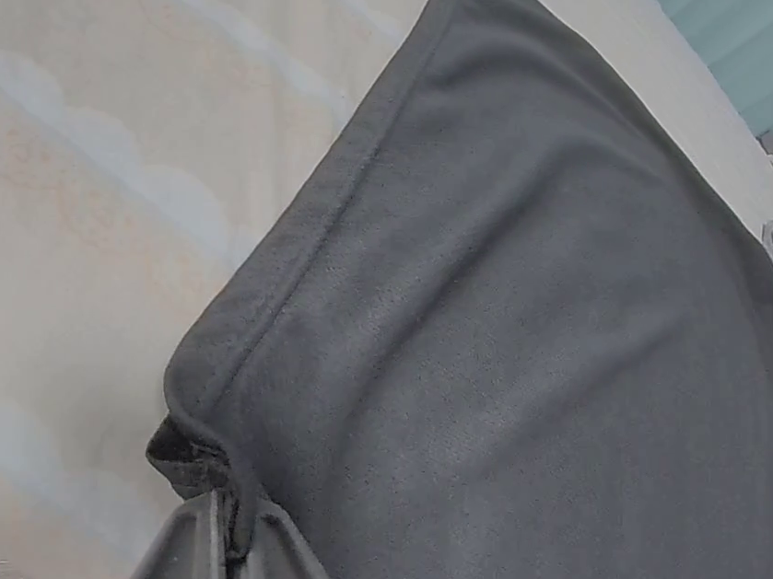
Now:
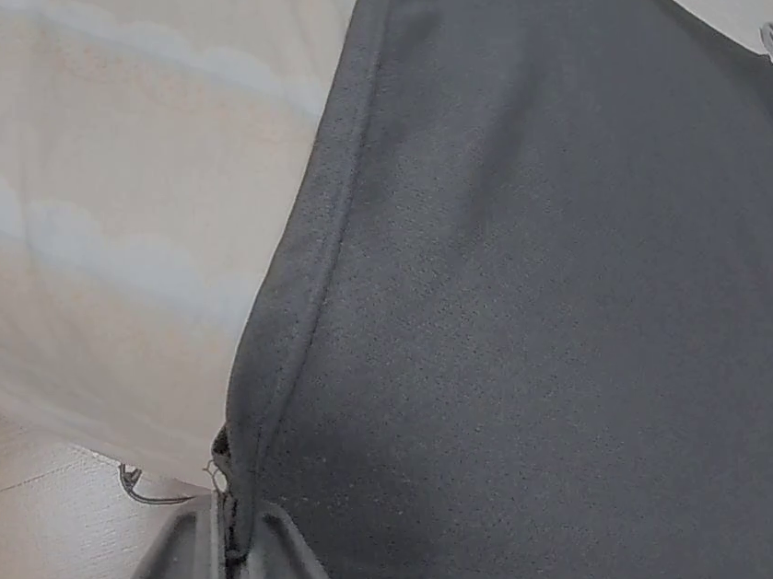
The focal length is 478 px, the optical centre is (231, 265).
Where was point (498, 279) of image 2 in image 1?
[400, 524]
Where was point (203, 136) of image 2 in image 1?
[110, 287]
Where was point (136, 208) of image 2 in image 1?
[5, 361]
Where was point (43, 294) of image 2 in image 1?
out of view
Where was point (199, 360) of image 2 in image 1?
[37, 542]
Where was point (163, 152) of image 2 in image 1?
[57, 296]
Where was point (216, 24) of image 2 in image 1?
[178, 134]
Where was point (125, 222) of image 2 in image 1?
out of view
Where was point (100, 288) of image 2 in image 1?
out of view
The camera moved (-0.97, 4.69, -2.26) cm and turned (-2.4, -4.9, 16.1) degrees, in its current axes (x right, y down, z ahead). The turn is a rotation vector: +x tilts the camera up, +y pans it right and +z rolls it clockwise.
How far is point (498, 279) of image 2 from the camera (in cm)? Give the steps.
Match in image 1: (400, 524)
Lens distortion: too large to triangulate
Depth by eye ≈ 14.3 cm
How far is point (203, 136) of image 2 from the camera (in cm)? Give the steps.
Match in image 1: (110, 287)
Lens distortion: small
Without the rotation = (110, 287) rotated by (2.4, 4.9, -16.1) degrees = (160, 293)
Shift in y = 293 - 136 = 157 px
Pixels from centre = 293 - 265 = 28 px
Depth = (focal length · move down - pixels from centre · move ahead) / shift = (478 · 4.69 - 28 · (-2.26)) / 157 = (2241.82 - (-63.28)) / 157 = 2305.1 / 157 = 14.7 cm
